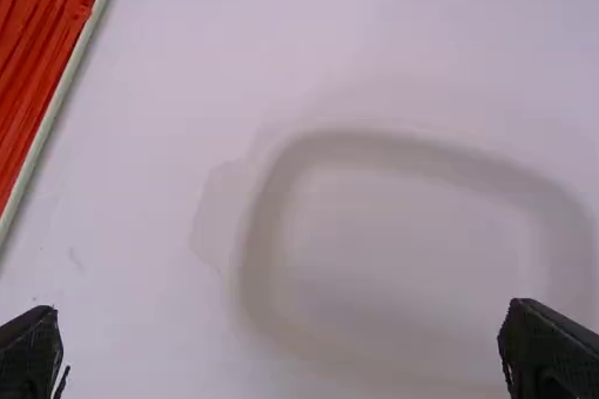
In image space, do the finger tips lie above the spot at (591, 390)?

yes

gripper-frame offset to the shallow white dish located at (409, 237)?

7.6 centimetres right; 9.1 centimetres down; 16.0 centimetres forward

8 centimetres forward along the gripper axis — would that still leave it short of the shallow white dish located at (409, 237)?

yes

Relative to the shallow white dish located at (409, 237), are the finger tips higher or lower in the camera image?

lower

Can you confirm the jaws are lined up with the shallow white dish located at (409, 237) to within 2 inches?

no

